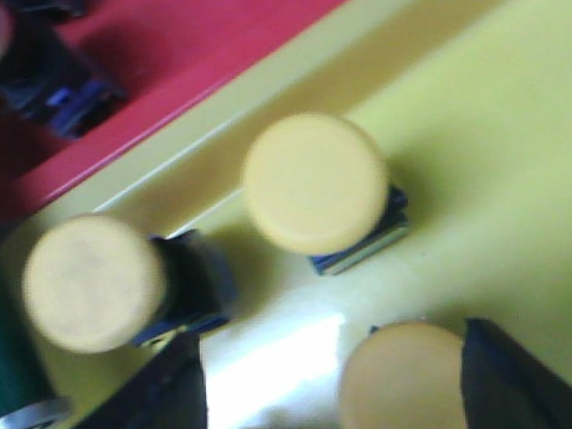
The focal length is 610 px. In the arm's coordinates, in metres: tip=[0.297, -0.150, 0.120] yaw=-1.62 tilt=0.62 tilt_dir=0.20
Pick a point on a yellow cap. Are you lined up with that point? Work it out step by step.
Yellow cap: at (315, 177)
Where the gripper would land if lowered vertically: (366, 369)
Error right in the picture ≈ -0.011 m
Error up in the picture ≈ 0.047 m
Picture right, in the arm's axes = (cos(yaw), sin(yaw)) = (cos(-1.62), sin(-1.62)) = (-0.049, -0.999)
Picture up, in the arm's axes = (-sin(yaw), cos(yaw)) = (0.999, -0.049)
Move = error right · picture right + error up · picture up = -0.011 · (-0.049, -0.999) + 0.047 · (0.999, -0.049) = (0.047, 0.009) m
Goal = tip + move = (0.297, -0.150) + (0.047, 0.009) = (0.344, -0.141) m
Length of the move = √(0.047² + 0.009²) = 0.048 m
Lined up (within 0.02 m)? 0.048 ≥ 0.02, so no
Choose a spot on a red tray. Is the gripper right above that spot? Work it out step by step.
Red tray: at (191, 0)
Where the gripper would land if lowered vertically: (366, 369)
Error right in the picture ≈ -0.080 m
Error up in the picture ≈ 0.152 m
Picture right, in the arm's axes = (cos(yaw), sin(yaw)) = (cos(-1.62), sin(-1.62)) = (-0.049, -0.999)
Picture up, in the arm's axes = (-sin(yaw), cos(yaw)) = (0.999, -0.049)
Move = error right · picture right + error up · picture up = -0.080 · (-0.049, -0.999) + 0.152 · (0.999, -0.049) = (0.156, 0.072) m
Goal = tip + move = (0.297, -0.150) + (0.156, 0.072) = (0.453, -0.078) m
Length of the move = √(0.156² + 0.072²) = 0.172 m
Lined up (within 0.02 m)? 0.172 ≥ 0.02, so no
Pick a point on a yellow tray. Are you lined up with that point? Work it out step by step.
Yellow tray: at (534, 71)
Where the gripper would land if lowered vertically: (366, 369)
Error right in the picture ≈ 0.057 m
Error up in the picture ≈ 0.106 m
Picture right, in the arm's axes = (cos(yaw), sin(yaw)) = (cos(-1.62), sin(-1.62)) = (-0.049, -0.999)
Picture up, in the arm's axes = (-sin(yaw), cos(yaw)) = (0.999, -0.049)
Move = error right · picture right + error up · picture up = 0.057 · (-0.049, -0.999) + 0.106 · (0.999, -0.049) = (0.103, -0.062) m
Goal = tip + move = (0.297, -0.150) + (0.103, -0.062) = (0.400, -0.212) m
Length of the move = √(0.103² + (-0.062)²) = 0.120 m
Lined up (within 0.02 m)? 0.120 ≥ 0.02, so no
